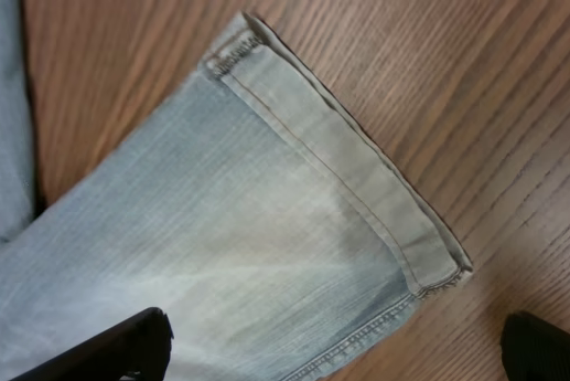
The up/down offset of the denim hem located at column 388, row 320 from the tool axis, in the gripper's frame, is 0.10 metres down.
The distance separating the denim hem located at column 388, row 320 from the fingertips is 0.16 metres.
